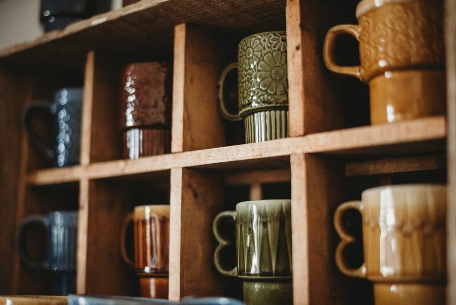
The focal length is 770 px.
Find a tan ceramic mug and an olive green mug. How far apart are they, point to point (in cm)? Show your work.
Tan ceramic mug: pixel (149, 248), depth ≈ 84.6 cm
Olive green mug: pixel (260, 87), depth ≈ 77.8 cm
Offset across the image ≈ 20.8 cm
Depth offset = 84.6 − 77.8 = 6.8 cm
Distance = √(offset across the image² + depth offset²) = √(20.8² + 6.8²) = 21.9 cm
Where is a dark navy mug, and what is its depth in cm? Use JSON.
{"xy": [55, 248], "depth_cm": 92.8}
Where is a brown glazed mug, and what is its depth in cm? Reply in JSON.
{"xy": [146, 109], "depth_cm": 86.8}
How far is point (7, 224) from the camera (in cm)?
96.9
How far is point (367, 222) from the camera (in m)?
0.70
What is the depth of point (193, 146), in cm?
82.4
